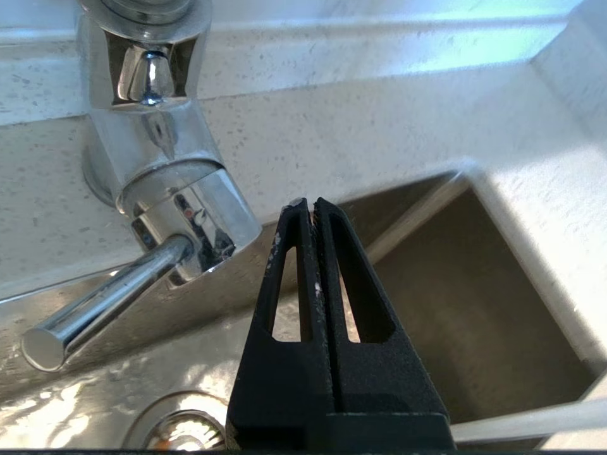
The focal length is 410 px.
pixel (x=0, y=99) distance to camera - 222 mm
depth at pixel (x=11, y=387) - 327 mm
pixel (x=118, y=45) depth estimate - 147 mm
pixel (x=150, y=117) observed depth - 175 mm
